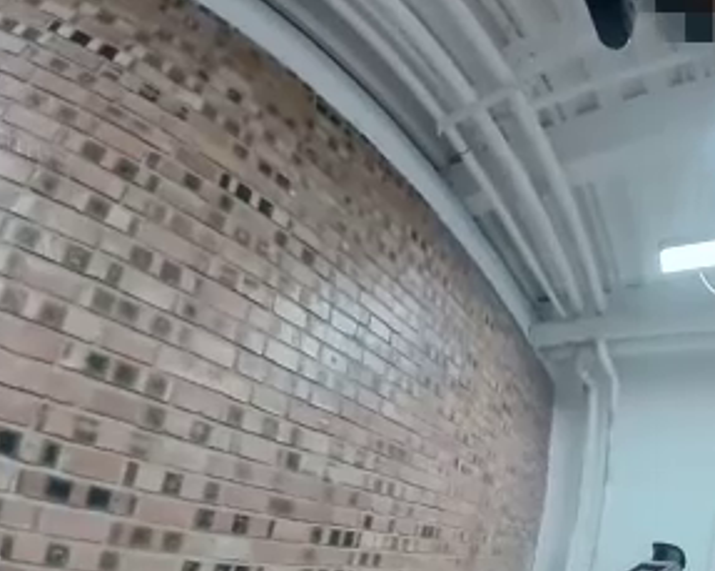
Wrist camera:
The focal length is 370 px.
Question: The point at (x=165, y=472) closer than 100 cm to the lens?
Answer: yes

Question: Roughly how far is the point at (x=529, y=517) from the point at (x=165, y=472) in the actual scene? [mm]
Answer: 2732 mm

